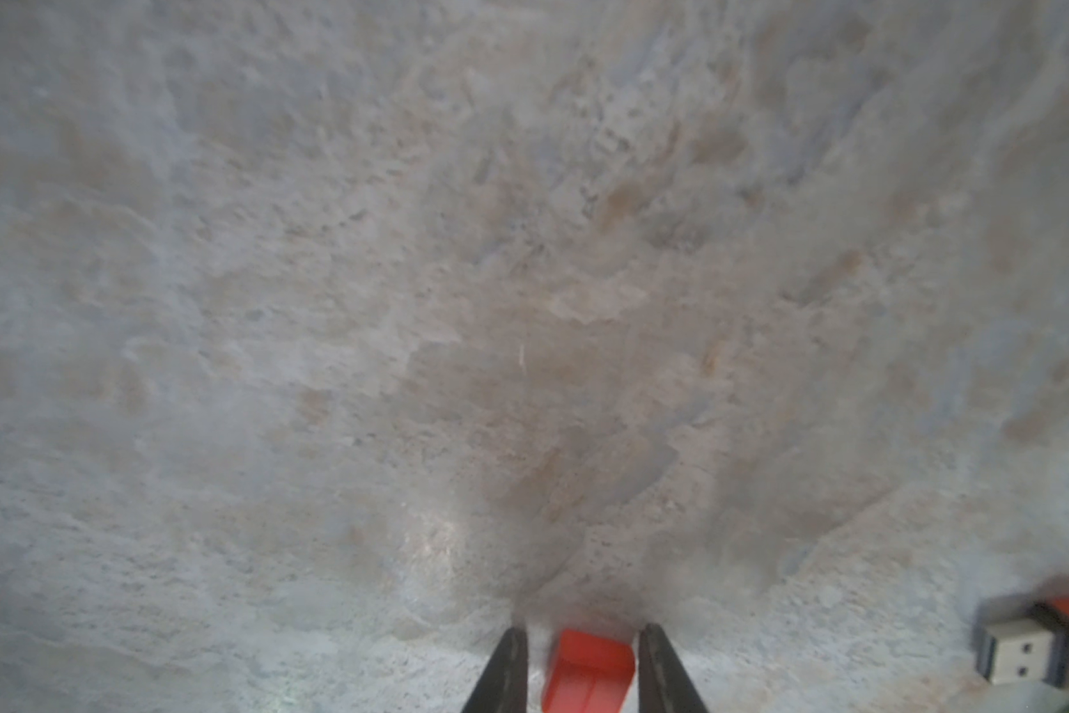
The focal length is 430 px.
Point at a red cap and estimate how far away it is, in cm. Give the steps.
Pixel: (587, 679)
Edge pixels: (549, 671), (628, 689)
Span in the image = sqrt((628 - 549)^2 + (689 - 671)^2) = 81 px
True span ≈ 1.7 cm
Depth = focal length * true span / span in the image = 430 * 1.7 / 81 = 9.0 cm
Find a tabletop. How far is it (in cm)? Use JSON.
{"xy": [585, 259], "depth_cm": 7.4}
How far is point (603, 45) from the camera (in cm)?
6.5
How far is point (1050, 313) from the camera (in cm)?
7.8
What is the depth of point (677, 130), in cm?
6.9
